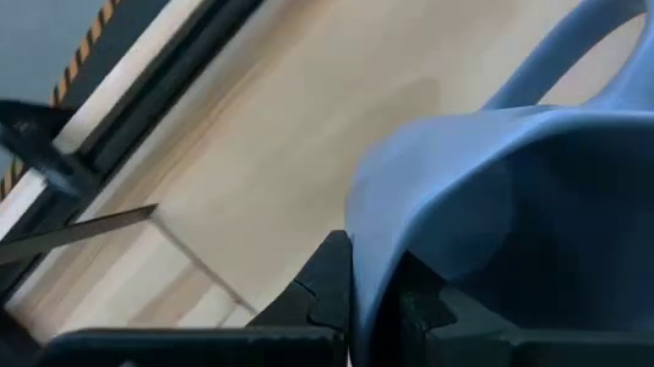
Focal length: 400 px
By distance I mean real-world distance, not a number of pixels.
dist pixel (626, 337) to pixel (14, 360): 32.2 centimeters
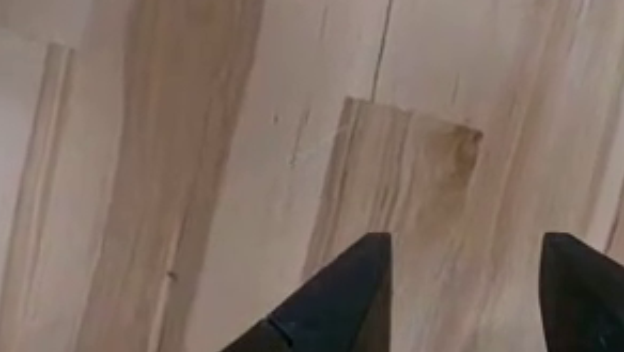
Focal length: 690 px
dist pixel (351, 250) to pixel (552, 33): 13.0 centimeters
